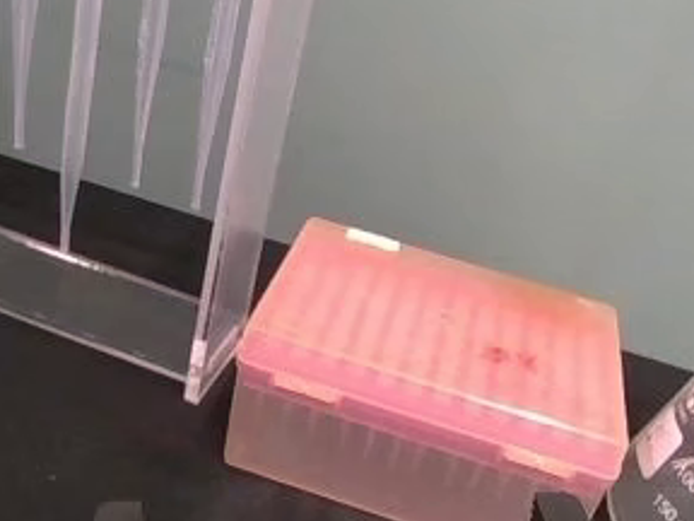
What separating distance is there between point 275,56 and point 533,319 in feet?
0.408

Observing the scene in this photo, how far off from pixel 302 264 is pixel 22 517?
12.1 cm

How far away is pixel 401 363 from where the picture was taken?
0.291 metres

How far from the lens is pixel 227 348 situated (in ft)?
1.138

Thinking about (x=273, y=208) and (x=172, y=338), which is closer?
(x=172, y=338)

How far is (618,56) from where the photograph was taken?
65.5 centimetres

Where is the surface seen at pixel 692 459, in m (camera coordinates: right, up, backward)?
(0.103, -0.059, -0.294)

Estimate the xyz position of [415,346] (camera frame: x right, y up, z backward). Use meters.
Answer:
(0.021, -0.027, -0.300)

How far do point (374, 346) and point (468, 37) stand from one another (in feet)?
1.390

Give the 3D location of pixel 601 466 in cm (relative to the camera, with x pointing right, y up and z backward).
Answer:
(7.3, -6.0, -28.3)

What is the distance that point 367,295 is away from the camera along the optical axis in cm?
31.8

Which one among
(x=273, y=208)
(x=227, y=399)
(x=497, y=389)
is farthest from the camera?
(x=273, y=208)

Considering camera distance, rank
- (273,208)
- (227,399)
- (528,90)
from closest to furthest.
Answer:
(227,399) → (528,90) → (273,208)

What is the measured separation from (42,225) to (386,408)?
0.620 feet

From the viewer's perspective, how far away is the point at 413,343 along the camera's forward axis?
30.1cm

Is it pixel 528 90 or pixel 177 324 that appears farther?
pixel 528 90

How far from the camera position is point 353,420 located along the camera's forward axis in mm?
293

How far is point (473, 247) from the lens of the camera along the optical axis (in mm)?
748

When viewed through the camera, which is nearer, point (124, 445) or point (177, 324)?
point (124, 445)

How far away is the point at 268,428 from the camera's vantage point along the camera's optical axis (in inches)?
11.79

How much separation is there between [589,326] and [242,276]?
120 millimetres

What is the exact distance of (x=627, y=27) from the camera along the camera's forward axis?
645 mm
